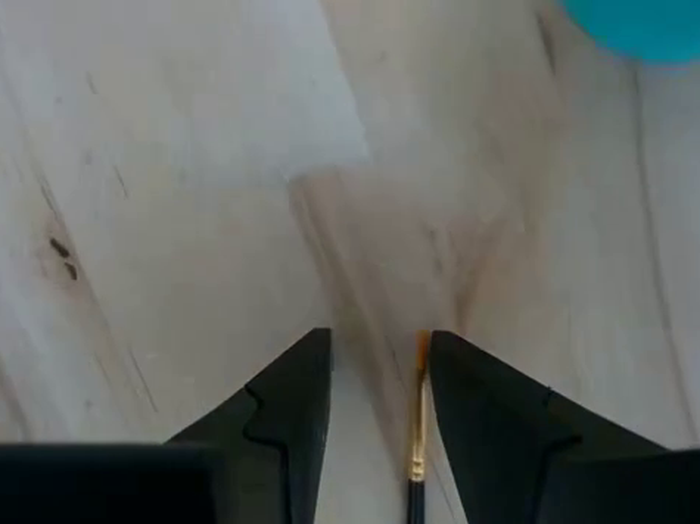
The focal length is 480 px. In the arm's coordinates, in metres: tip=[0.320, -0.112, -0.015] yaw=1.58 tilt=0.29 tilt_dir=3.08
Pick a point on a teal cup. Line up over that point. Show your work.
Teal cup: pixel (669, 27)
Spot straight below the gripper: (382, 348)
Gap right in the picture ≈ 0.055 m
Gap up in the picture ≈ 0.067 m
Picture right, in the arm's axes = (cos(yaw), sin(yaw)) = (cos(1.58), sin(1.58)) = (-0.009, 1.000)
Picture up, in the arm's axes = (-sin(yaw), cos(yaw)) = (-1.000, -0.009)
Move = gap right * picture right + gap up * picture up = 0.055 * (-0.009, 1.000) + 0.067 * (-1.000, -0.009) = (-0.067, 0.054) m
Target = tip + move = (0.320, -0.112) + (-0.067, 0.054) = (0.253, -0.058) m
Length of the move = sqrt((-0.067)^2 + 0.054^2) = 0.086 m
Lined up before the move (within 0.02 m)? 0.086 >= 0.02, so no
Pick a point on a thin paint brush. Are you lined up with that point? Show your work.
Thin paint brush: pixel (417, 427)
Spot straight below the gripper: (382, 348)
Gap right in the picture ≈ 0.008 m
Gap up in the picture ≈ -0.019 m
Picture right, in the arm's axes = (cos(yaw), sin(yaw)) = (cos(1.58), sin(1.58)) = (-0.009, 1.000)
Picture up, in the arm's axes = (-sin(yaw), cos(yaw)) = (-1.000, -0.009)
Move = gap right * picture right + gap up * picture up = 0.008 * (-0.009, 1.000) + (-0.019) * (-1.000, -0.009) = (0.019, 0.008) m
Target = tip + move = (0.320, -0.112) + (0.019, 0.008) = (0.339, -0.104) m
Length of the move = sqrt(0.019^2 + 0.008^2) = 0.021 m
Lined up (within 0.02 m)? 0.021 >= 0.02, so no
